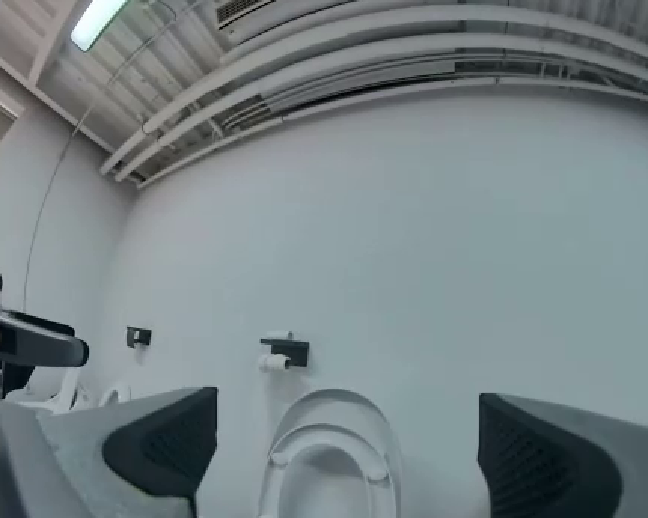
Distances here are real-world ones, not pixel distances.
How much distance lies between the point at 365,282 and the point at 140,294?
1.59m

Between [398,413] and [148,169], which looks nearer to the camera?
[398,413]

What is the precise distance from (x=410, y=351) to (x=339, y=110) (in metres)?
1.47

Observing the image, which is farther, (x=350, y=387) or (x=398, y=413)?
(x=350, y=387)

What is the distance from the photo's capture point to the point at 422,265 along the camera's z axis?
80.2cm

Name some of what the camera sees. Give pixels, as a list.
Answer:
- seat [321,503]

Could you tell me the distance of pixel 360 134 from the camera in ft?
3.97

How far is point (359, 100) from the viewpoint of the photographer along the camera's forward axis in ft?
4.02

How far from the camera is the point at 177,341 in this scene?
1.10m

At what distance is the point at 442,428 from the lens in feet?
1.81

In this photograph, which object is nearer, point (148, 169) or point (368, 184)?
point (368, 184)

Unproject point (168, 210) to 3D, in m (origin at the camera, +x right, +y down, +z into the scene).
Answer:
(-1.258, -0.417, 1.678)

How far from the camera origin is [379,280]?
842 millimetres

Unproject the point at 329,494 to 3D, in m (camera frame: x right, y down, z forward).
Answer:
(0.000, 0.609, 0.413)

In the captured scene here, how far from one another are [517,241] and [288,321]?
96.2 cm

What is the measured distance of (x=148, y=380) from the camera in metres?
1.09

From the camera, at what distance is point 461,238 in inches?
30.99

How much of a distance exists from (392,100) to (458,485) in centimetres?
190.6
